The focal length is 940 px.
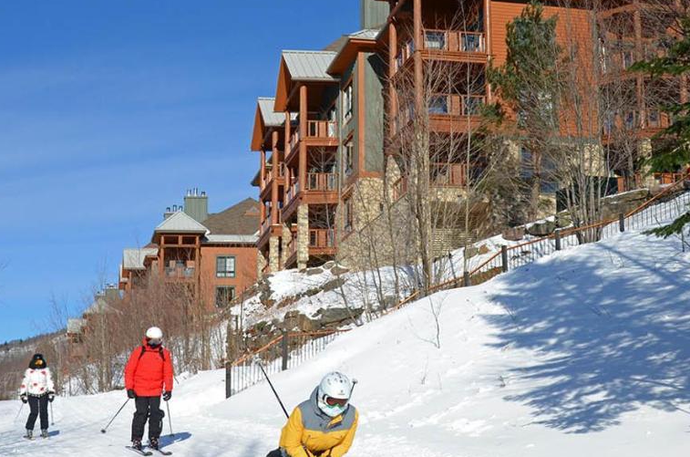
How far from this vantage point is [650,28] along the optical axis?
21734mm

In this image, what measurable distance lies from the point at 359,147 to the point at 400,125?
28.7 ft

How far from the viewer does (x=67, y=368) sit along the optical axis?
2001 inches

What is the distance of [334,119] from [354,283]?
50.4 ft

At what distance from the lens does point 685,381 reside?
13340mm

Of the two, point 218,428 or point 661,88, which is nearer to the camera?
point 218,428

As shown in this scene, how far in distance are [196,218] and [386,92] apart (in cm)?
3512

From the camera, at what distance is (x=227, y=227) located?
69.5m

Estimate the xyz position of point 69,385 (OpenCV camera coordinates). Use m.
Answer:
(-13.55, 7.72, 45.84)

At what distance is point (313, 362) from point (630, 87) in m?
14.5

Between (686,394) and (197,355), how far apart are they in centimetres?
2707

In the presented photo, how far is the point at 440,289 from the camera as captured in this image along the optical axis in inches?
1018

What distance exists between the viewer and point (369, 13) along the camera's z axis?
4759 centimetres

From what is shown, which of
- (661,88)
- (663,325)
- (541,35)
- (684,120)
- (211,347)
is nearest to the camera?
(684,120)

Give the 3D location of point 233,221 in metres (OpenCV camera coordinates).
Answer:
(-8.37, -0.55, 70.37)

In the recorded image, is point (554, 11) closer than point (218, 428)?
No

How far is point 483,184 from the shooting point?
108 feet

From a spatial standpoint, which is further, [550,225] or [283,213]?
[283,213]

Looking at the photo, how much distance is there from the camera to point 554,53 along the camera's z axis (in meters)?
31.4

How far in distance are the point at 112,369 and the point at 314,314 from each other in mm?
16940

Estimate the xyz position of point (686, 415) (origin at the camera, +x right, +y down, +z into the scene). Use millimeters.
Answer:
(4242, 2320, 11846)

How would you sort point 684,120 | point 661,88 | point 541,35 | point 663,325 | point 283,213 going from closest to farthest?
point 684,120
point 663,325
point 661,88
point 541,35
point 283,213

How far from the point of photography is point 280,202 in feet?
175
